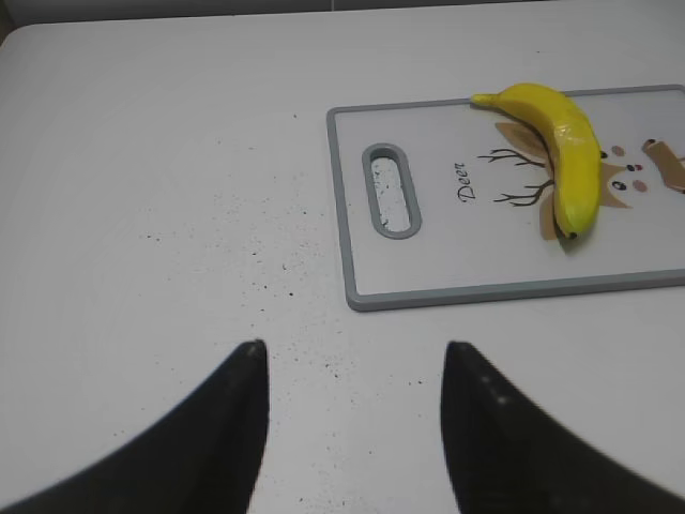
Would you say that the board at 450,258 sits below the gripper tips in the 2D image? No.
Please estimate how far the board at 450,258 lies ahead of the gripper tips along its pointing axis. 270 mm.
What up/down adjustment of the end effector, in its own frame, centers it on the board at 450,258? Down 82 mm.
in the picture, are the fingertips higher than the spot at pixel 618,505 Yes.
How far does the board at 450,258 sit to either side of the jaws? Right 77 mm.
